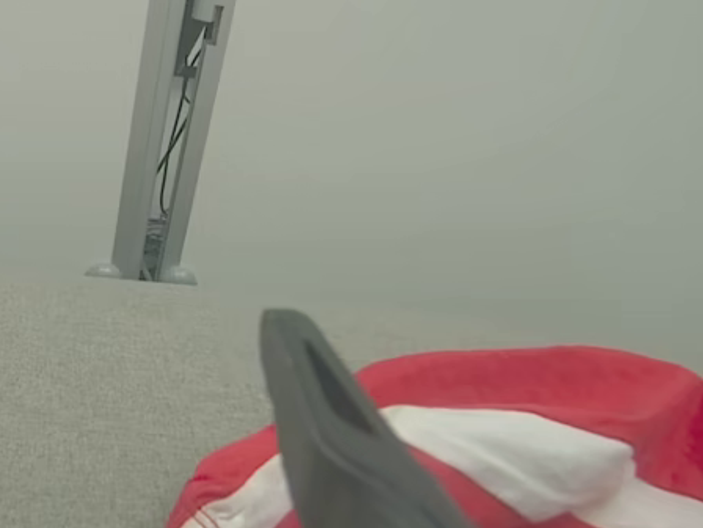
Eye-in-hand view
> Could you check which is nearer to the camera, the point at (123,132) or the point at (625,90)?
point at (123,132)
> Could you check which is nearer to the camera, the point at (444,274) or the point at (87,241)?
point at (87,241)
> Could you check which is nearer to the camera, the point at (228,451) or the point at (455,223)?
point at (228,451)
> Range to the point at (507,33), in m? Number only.
0.791
> How much distance lies between the point at (444,274) and the point at (507,33), point to point, in m? Number only.
0.250
> How long would a straight line from the point at (625,90) to the point at (123,132) be, in m? Number only.
0.488
